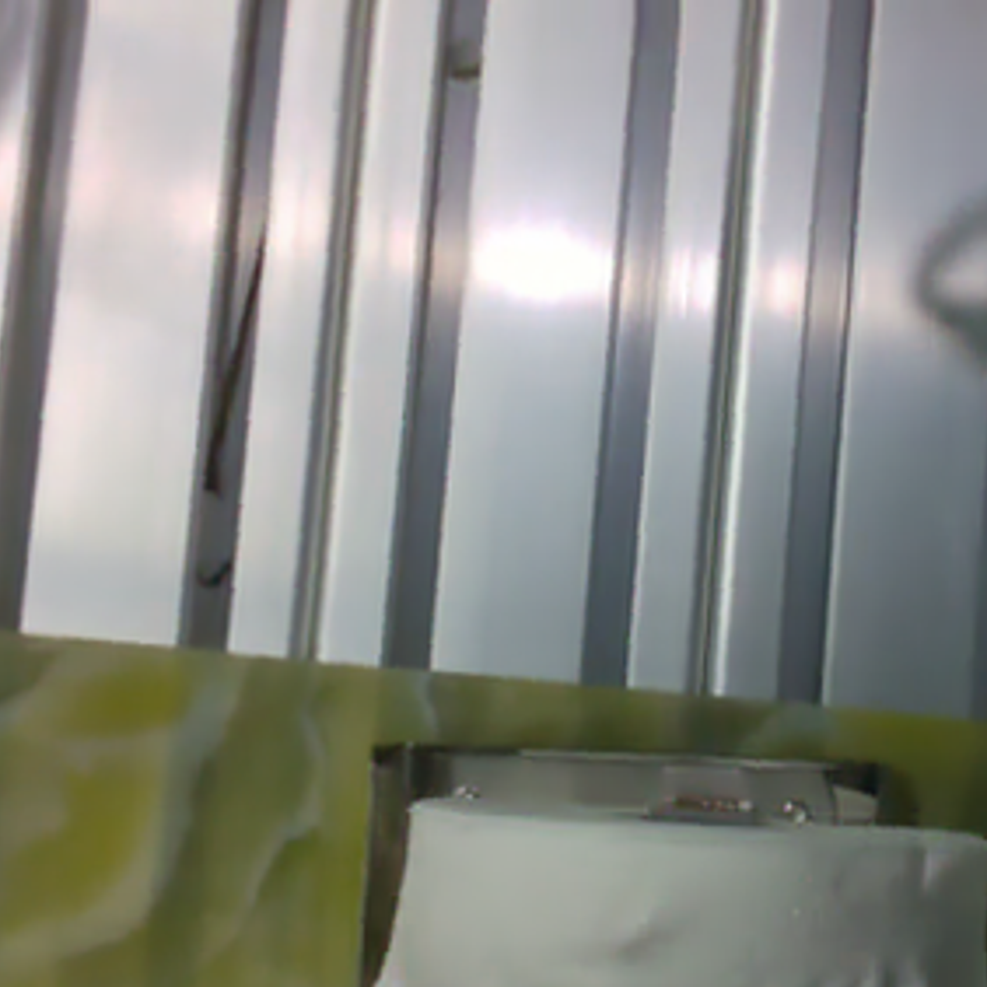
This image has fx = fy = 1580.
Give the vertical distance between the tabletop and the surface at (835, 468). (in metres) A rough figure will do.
About 0.00 metres
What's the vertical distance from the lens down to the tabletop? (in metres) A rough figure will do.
About 0.32 metres
